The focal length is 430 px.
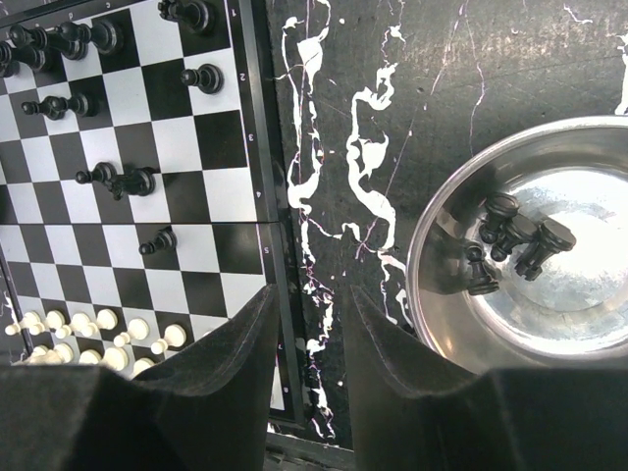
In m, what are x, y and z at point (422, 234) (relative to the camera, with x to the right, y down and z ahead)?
(0.048, -0.001, 0.189)

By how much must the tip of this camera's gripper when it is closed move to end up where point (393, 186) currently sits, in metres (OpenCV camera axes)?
(0.044, -0.047, 0.078)

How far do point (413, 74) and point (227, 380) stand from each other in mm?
185

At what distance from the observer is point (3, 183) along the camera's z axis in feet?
1.08

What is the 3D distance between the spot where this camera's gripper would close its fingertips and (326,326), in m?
0.13

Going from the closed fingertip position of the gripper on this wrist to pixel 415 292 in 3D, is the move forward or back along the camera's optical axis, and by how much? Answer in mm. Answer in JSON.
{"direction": "forward", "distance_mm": 49}

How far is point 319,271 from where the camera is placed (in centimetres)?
25.9

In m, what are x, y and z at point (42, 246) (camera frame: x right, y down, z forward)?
(-0.214, 0.009, 0.333)

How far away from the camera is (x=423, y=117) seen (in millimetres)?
212

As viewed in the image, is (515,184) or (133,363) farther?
(133,363)

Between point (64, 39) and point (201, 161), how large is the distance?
10.6cm

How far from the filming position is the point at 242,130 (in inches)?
9.26

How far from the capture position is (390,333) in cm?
9.9

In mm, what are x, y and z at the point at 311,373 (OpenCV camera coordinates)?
(-2, 93, 284)

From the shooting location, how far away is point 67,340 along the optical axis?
1.163 ft

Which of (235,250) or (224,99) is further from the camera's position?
(235,250)

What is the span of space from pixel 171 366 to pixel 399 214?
173 mm

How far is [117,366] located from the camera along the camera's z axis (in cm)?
32.7

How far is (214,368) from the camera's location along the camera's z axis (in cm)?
7.6

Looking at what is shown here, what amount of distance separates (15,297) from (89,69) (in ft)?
0.74

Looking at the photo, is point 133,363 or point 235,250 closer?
point 235,250

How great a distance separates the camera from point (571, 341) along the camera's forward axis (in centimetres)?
20.8

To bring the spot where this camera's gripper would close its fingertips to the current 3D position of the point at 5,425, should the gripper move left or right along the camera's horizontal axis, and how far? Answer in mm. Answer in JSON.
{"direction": "left", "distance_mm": 21}

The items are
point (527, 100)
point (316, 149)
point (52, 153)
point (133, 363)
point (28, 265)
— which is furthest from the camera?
point (28, 265)

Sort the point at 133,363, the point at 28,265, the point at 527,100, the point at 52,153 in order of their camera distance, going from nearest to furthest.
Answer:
the point at 527,100 → the point at 52,153 → the point at 133,363 → the point at 28,265

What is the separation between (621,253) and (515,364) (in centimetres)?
7.3

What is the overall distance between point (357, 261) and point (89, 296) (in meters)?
0.22
